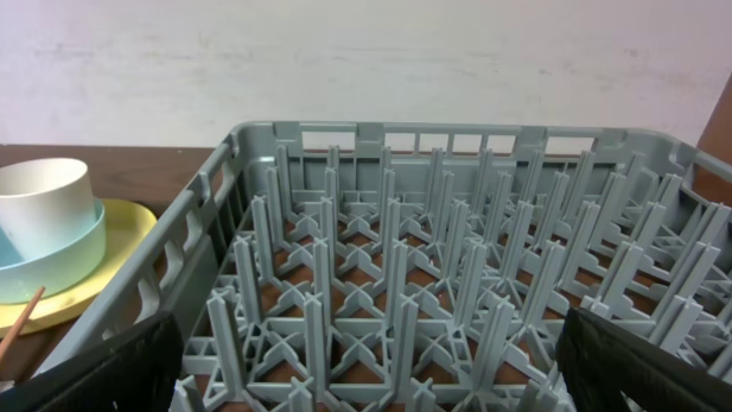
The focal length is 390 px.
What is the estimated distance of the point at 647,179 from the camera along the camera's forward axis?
0.435 m

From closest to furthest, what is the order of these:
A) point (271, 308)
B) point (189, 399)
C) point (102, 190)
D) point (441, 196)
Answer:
point (189, 399) → point (271, 308) → point (441, 196) → point (102, 190)

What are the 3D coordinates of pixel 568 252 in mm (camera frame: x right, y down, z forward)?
(178, 41, 339)

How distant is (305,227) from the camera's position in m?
0.418

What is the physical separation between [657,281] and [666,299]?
0.225 feet

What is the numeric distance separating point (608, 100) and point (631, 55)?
0.065 meters

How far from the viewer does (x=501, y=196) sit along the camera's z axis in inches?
14.84

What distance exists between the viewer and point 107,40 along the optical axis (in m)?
0.524

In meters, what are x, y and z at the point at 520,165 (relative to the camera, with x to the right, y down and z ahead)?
(0.177, -0.046, 0.443)

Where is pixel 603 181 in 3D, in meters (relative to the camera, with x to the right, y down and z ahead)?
(0.279, -0.029, 0.451)

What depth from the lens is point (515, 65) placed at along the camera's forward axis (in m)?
0.543

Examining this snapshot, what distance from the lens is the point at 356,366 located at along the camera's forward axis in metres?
0.269

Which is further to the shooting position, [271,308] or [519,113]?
[519,113]

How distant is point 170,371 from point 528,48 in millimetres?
579

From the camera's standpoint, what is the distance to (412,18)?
1.679ft

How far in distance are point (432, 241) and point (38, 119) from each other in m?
0.624

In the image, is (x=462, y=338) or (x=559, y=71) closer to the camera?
(x=462, y=338)

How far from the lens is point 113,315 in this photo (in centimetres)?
19.5

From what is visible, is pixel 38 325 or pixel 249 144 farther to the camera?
pixel 249 144

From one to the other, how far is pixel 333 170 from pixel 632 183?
0.331 metres

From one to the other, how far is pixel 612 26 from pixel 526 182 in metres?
0.278

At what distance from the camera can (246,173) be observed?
43.1 centimetres

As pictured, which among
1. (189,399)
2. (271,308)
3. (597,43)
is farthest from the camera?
(597,43)
